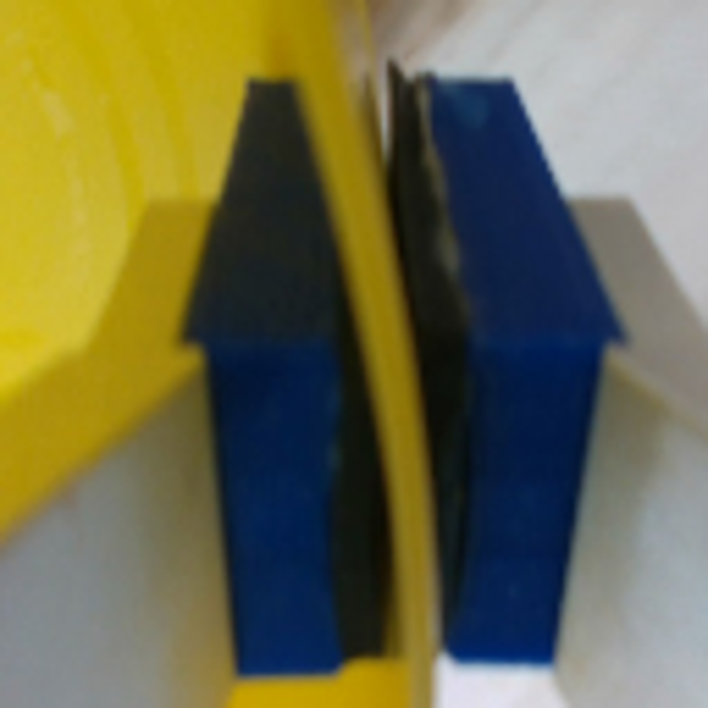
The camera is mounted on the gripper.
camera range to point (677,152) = 14cm
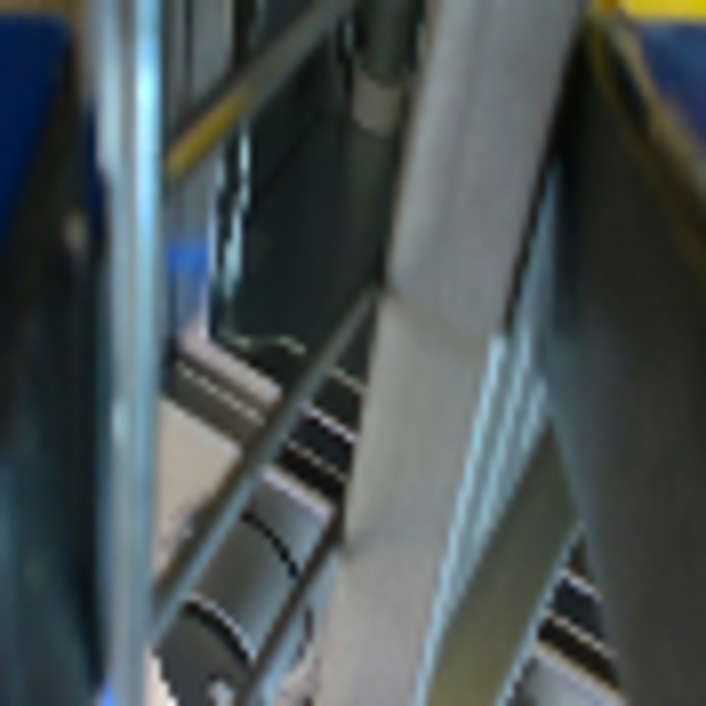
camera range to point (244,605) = 24cm
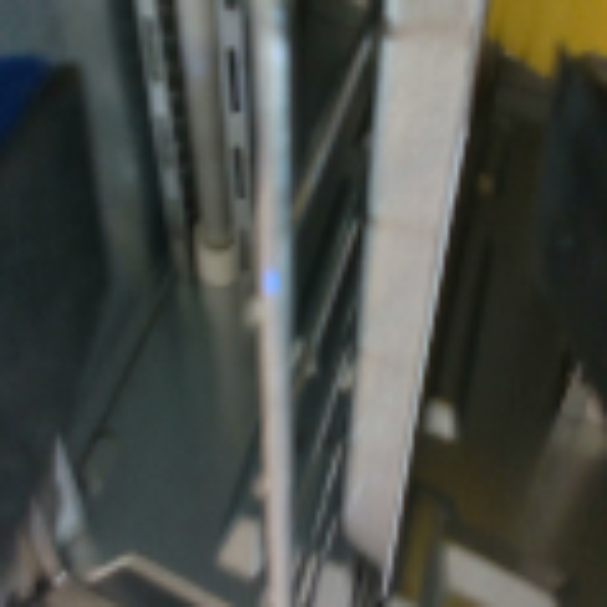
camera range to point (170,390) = 20cm
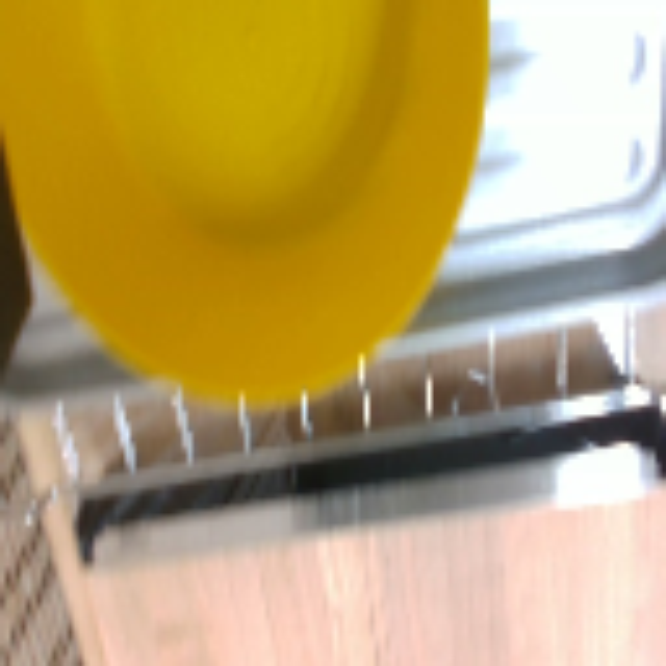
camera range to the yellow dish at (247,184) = 18cm
